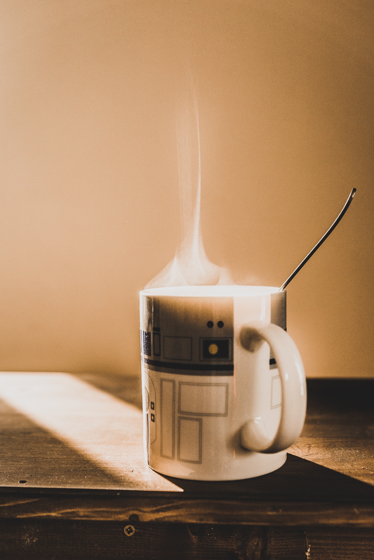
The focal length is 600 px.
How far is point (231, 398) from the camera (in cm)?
32.0
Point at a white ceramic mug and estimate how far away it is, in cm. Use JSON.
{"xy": [218, 381], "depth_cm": 31.9}
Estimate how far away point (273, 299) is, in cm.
33.2
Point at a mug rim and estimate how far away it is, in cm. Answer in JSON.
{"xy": [211, 290], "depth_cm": 40.5}
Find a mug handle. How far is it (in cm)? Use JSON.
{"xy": [287, 383], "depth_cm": 29.5}
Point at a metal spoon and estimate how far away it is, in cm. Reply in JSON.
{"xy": [319, 241], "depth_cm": 33.8}
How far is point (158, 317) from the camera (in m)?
0.334
